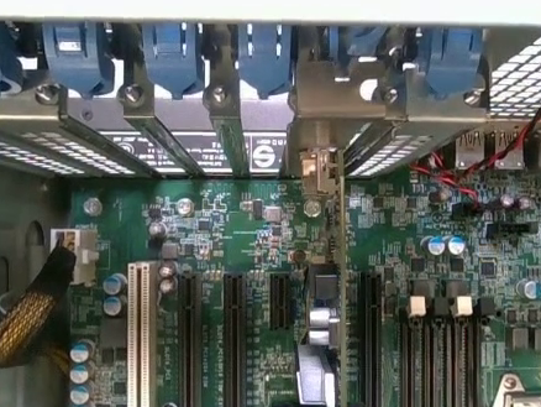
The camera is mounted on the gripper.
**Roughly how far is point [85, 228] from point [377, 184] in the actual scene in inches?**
About 5.4 in

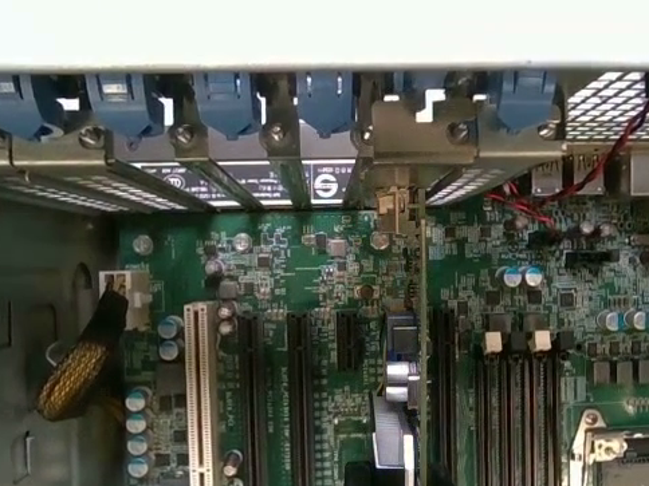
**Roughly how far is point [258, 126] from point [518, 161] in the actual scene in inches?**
About 2.4 in

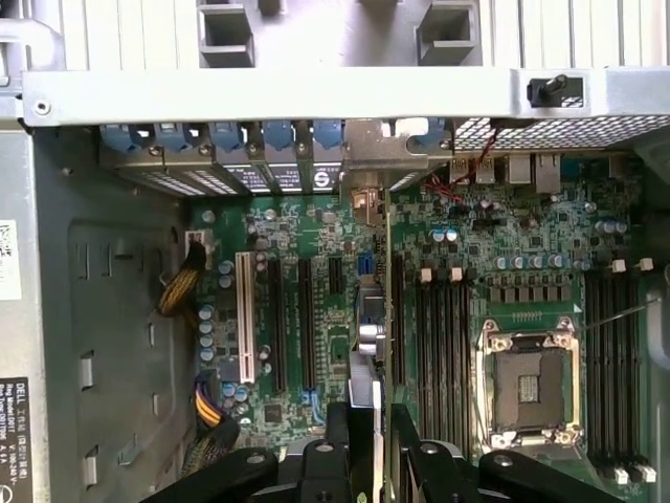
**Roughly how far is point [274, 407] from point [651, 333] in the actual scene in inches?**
About 10.9 in

